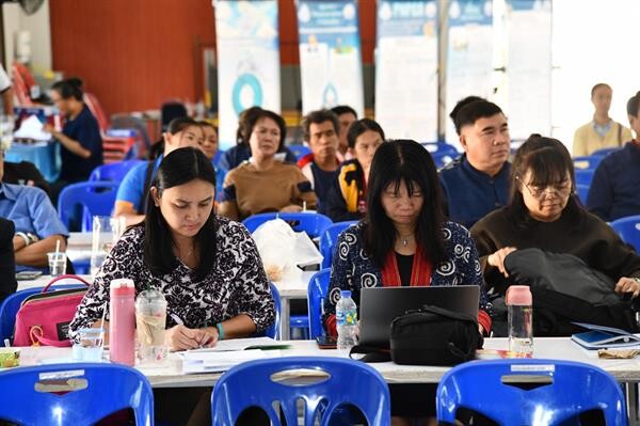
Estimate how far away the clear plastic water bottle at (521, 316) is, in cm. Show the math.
Endpoints: (518, 285), (521, 357)
Actual size: about 21.8 cm
Size in the image = sqrt((521 - 518)^2 + (357 - 285)^2) = 72 px
Focal length: about 1260 px
Depth = focal length * actual size / size in the image = 1260 * 21.8 / 72 = 381.5 cm
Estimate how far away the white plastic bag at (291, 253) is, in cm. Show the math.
Endpoints: (263, 223), (298, 278)
Actual size: about 28.6 cm
Size in the image = sqrt((298 - 263)^2 + (278 - 223)^2) = 65 px
Depth = focal length * actual size / size in the image = 1260 * 28.6 / 65 = 554.4 cm
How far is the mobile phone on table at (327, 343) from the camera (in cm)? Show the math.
Endpoints: (315, 341), (336, 341)
Actual size: about 6.5 cm
Size in the image = 336 - 315 = 21 px
Depth = focal length * actual size / size in the image = 1260 * 6.5 / 21 = 390.0 cm
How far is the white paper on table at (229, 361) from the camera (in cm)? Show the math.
Endpoints: (181, 360), (280, 355)
Actual size: about 28.4 cm
Size in the image = sqrt((280 - 181)^2 + (360 - 355)^2) = 99 px
Depth = focal length * actual size / size in the image = 1260 * 28.4 / 99 = 361.5 cm
